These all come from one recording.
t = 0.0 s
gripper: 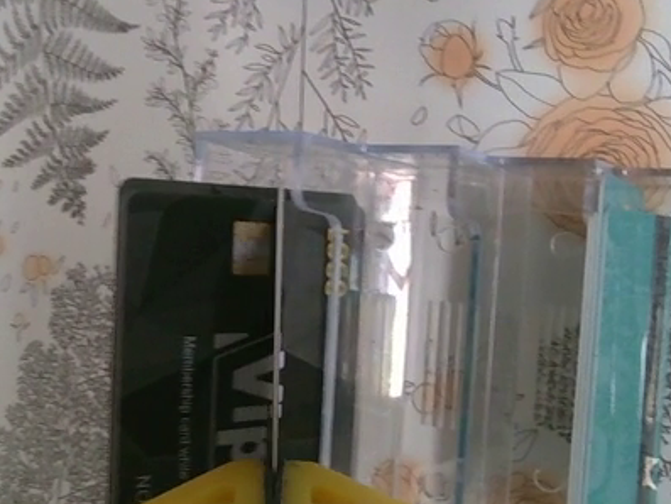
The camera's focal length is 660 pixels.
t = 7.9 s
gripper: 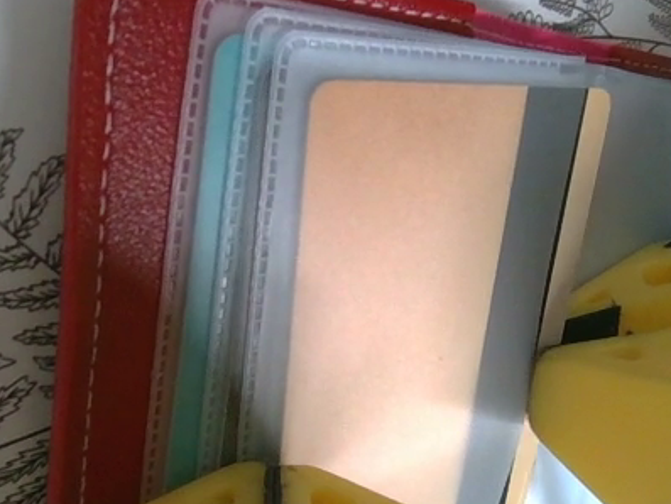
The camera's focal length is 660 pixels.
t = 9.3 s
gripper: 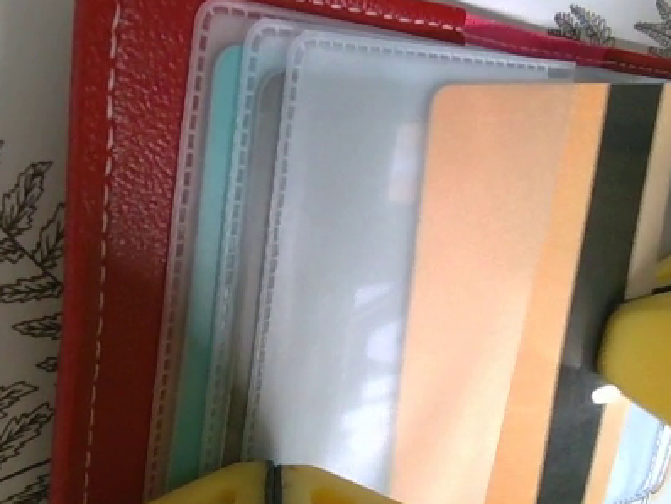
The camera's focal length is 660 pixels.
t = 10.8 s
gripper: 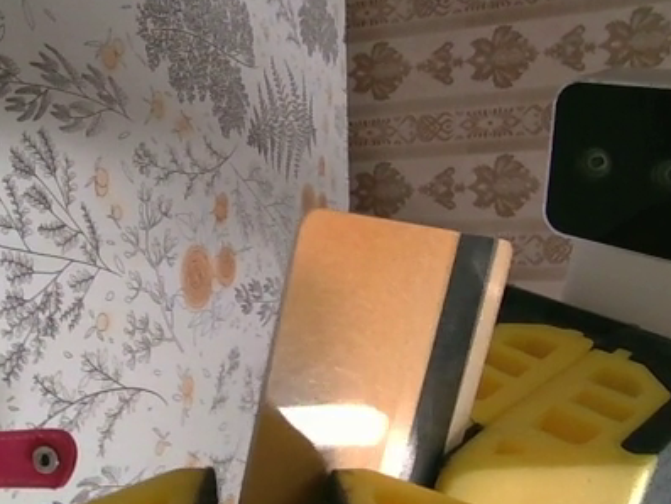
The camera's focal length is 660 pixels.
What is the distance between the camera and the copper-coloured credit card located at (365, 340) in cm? 9.9 cm
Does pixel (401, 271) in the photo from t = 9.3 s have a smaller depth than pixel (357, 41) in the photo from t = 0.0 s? Yes
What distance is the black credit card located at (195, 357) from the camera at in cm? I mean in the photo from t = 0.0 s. 12.9 cm
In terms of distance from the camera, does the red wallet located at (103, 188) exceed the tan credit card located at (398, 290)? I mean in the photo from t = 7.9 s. No
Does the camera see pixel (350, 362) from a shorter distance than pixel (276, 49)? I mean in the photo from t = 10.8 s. Yes
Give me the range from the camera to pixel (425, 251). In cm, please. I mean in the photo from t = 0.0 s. 21.4 cm
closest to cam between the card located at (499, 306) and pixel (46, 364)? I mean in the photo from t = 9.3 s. Pixel (46, 364)
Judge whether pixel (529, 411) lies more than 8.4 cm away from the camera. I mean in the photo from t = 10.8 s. Yes
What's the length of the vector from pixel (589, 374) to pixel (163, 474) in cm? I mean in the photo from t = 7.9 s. 6.6 cm
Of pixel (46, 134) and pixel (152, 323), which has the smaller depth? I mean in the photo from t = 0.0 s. Pixel (152, 323)
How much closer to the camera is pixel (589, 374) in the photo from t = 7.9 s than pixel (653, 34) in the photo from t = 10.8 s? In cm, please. 58.8 cm
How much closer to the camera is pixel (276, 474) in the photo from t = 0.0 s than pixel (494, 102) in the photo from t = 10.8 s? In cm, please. 65.8 cm
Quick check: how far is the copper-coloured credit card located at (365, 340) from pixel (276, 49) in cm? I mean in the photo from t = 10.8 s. 46.4 cm
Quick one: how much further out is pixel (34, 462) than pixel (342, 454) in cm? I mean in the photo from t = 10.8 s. 12.1 cm
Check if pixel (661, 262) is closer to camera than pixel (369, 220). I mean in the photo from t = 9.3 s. No
